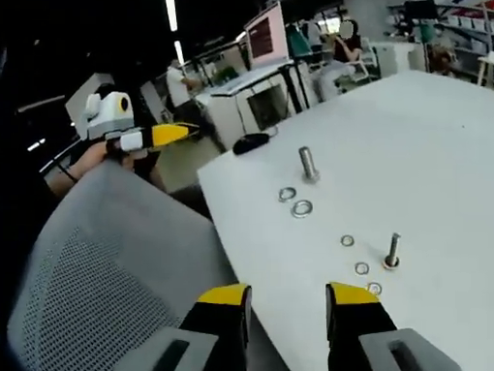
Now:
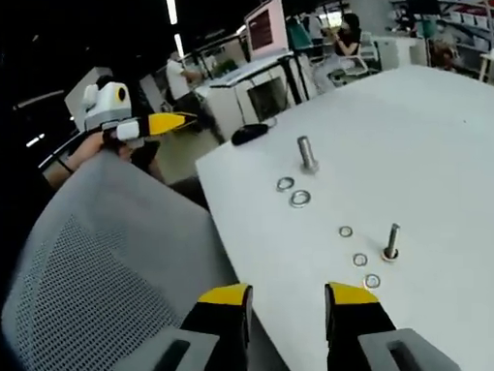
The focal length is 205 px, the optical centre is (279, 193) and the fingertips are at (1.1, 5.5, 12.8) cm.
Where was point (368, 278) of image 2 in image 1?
[370, 286]
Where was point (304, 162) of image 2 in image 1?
[306, 172]
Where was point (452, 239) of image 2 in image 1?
[452, 245]
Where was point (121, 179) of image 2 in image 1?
[124, 188]
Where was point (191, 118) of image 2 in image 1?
[193, 129]
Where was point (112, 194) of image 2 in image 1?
[115, 203]
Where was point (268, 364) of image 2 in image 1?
[272, 370]
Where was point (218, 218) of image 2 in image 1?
[221, 228]
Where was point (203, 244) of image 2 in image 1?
[206, 254]
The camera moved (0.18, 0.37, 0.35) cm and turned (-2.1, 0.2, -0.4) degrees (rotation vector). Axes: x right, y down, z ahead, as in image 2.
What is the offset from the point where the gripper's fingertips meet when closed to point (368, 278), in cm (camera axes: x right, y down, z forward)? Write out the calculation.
Match in image 1: (370, 286)
Lens distortion: too large to triangulate
Depth by eye: about 19.9 cm
Right of the camera: about 9.9 cm
Down from the camera: about 9.4 cm
From the fingertips = (right, down, depth) - fingertips = (9.9, 9.4, 19.9) - (1.1, 5.5, 12.8) = (8.8, 3.9, 7.1) cm
Between the fingers? no
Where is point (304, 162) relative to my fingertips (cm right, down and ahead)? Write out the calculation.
Match in image 1: (306, 172)
Lens distortion: small
With the camera's turn undone = (306, 172) rotated by (2.1, -0.2, 0.4) degrees = (306, 165)
Disparity in y = 165 - 162 = 3 px, too small to triangulate
Depth by eye: about 35.7 cm
Right of the camera: about 4.4 cm
Down from the camera: about -5.6 cm
From the fingertips = (right, down, depth) - fingertips = (4.4, -5.6, 35.7) - (1.1, 5.5, 12.8) = (3.3, -11.1, 22.9) cm
Between the fingers? no
